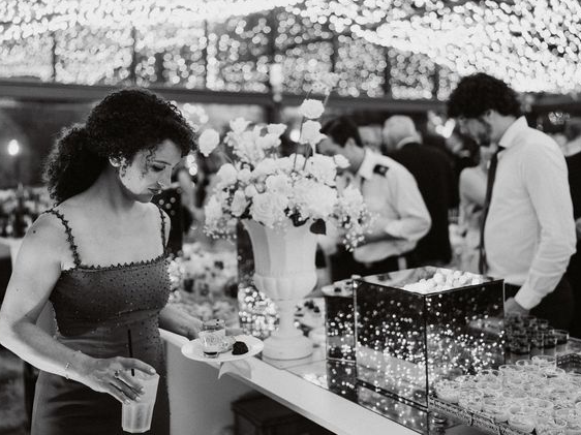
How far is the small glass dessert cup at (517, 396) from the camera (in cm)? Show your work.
Edge pixels: (502, 395), (528, 395)
Real size ≈ 6.5 cm
Apparent size = 528 - 502 = 26 px
Focal length ≈ 660 px
Depth = focal length · real size / apparent size = 660 · 6.5 / 26 = 165.0 cm
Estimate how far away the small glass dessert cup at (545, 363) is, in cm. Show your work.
Edge pixels: (532, 357), (556, 368)
Real size ≈ 7.8 cm
Apparent size = √((556 - 532)² + (368 - 357)²) = 26 px
Depth = focal length · real size / apparent size = 660 · 7.8 / 26 = 198.0 cm
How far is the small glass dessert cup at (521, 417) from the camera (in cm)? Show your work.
Edge pixels: (522, 404), (522, 432)
Real size ≈ 6.5 cm
Apparent size = 432 - 404 = 28 px
Depth = focal length · real size / apparent size = 660 · 6.5 / 28 = 153.2 cm
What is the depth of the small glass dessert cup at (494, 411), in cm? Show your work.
Edge pixels: (482, 409), (508, 409)
Real size ≈ 6.3 cm
Apparent size = 508 - 482 = 26 px
Depth = focal length · real size / apparent size = 660 · 6.3 / 26 = 159.9 cm
